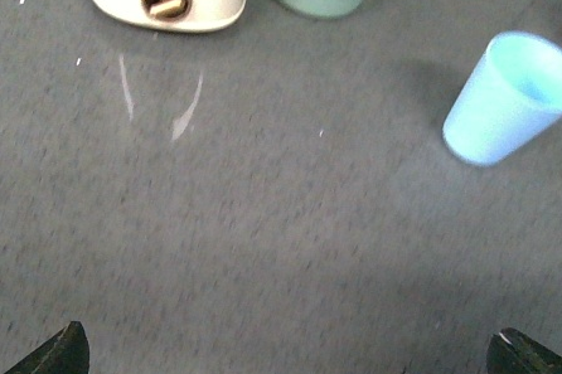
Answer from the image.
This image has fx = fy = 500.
* **width of the cup seen at (526, 82) in scene:** 6.6cm
* **depth of the cup seen at (526, 82):** 39.5cm
